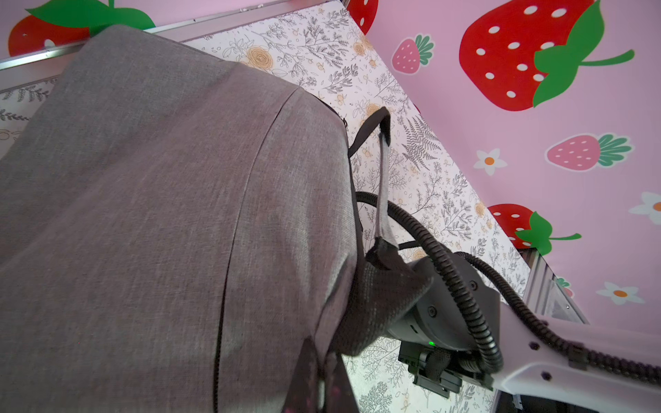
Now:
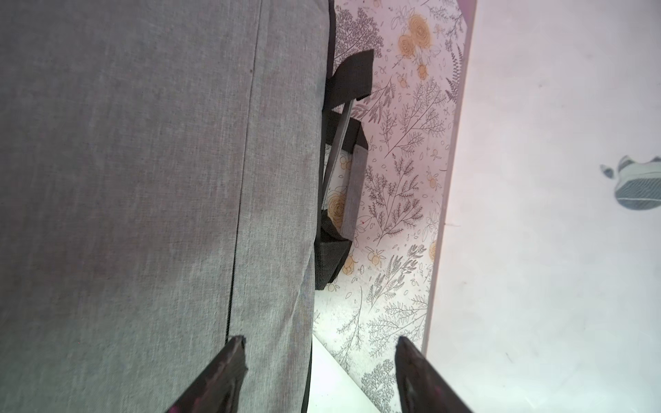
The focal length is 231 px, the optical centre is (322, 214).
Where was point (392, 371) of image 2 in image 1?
[385, 392]
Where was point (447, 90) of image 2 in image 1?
[404, 153]
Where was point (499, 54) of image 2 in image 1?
[444, 119]
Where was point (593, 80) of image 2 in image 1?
[515, 134]
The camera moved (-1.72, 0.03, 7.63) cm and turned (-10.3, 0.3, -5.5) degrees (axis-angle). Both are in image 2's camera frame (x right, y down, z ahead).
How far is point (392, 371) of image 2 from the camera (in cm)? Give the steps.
In image 1: (385, 392)
Lens distortion: small, but non-square pixels can throw off triangulation
Depth by eye ≈ 26.6 cm
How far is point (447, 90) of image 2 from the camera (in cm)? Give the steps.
In image 1: (404, 153)
Lens distortion: small, but non-square pixels can throw off triangulation
Depth by eye ≈ 33.9 cm
